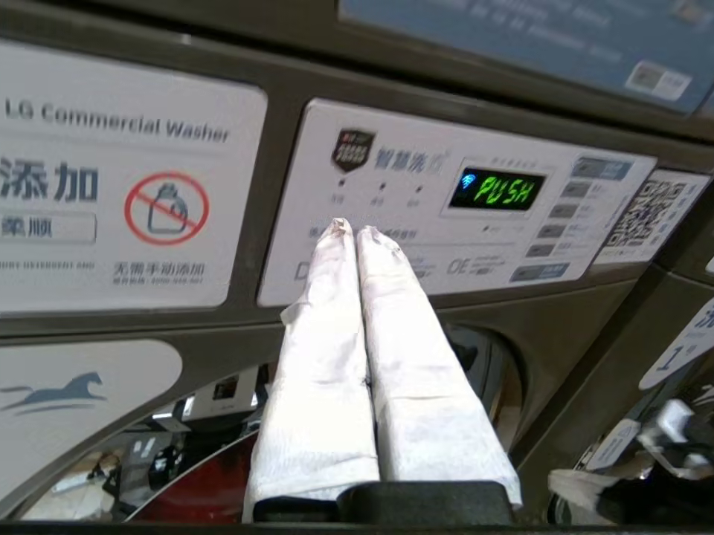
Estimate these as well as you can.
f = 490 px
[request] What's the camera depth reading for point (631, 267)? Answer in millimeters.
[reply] 425
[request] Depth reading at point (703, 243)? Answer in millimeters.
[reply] 460
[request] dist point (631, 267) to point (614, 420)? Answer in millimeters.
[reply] 250
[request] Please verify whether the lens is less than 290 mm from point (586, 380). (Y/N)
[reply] N
